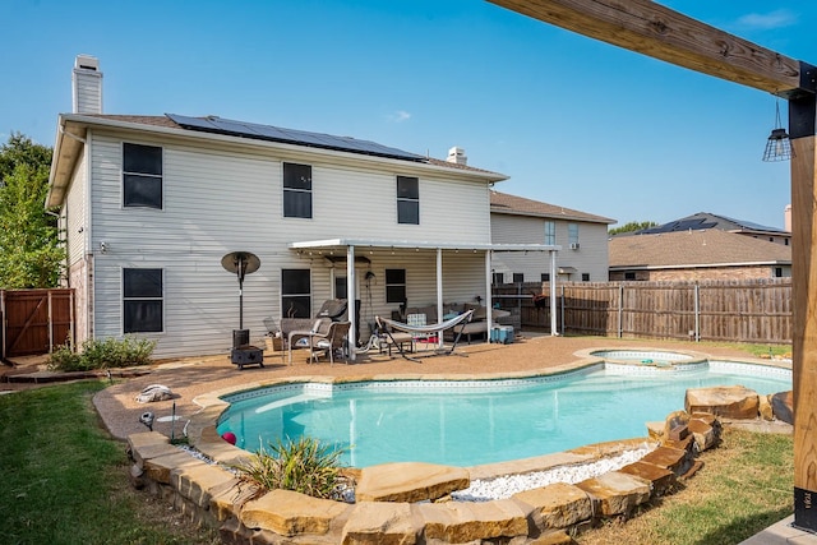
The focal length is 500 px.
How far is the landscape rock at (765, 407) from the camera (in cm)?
510.2
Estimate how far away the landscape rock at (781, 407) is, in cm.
367.0
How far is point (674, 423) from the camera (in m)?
4.777
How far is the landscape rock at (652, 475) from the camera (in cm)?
346.3
